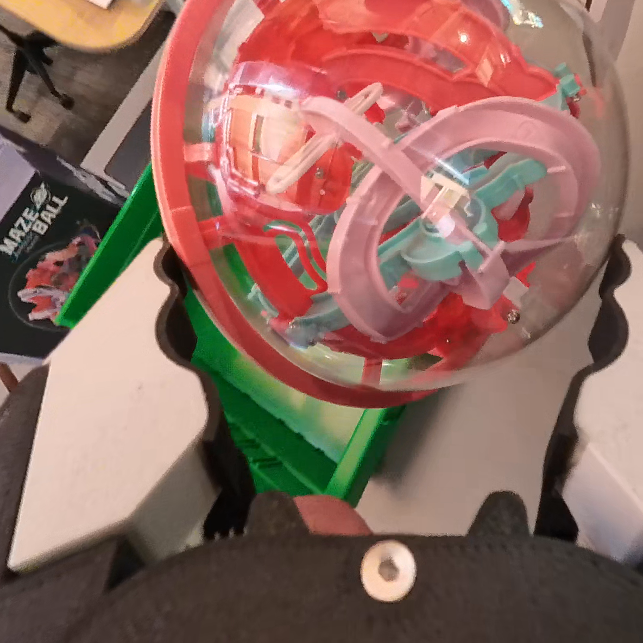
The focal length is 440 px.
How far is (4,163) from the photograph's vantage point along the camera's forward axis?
41.3 cm

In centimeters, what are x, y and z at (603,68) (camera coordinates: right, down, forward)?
(7.5, -6.7, 9.8)

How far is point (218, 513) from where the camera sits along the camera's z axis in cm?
11.4

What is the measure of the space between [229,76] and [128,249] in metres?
0.356

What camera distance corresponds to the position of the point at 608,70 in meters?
0.098

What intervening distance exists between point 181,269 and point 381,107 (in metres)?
0.068

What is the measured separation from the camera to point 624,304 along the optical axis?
8.5cm

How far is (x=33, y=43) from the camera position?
2346 millimetres

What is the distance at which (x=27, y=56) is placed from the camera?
7.618 feet

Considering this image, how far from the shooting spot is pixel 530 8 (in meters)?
0.097

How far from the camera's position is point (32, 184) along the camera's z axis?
0.386 meters

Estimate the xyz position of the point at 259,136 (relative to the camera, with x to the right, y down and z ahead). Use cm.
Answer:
(-1.4, -4.7, 10.7)

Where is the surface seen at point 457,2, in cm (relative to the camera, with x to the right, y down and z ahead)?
(3.4, -8.0, 9.6)

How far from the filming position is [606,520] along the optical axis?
0.061 m
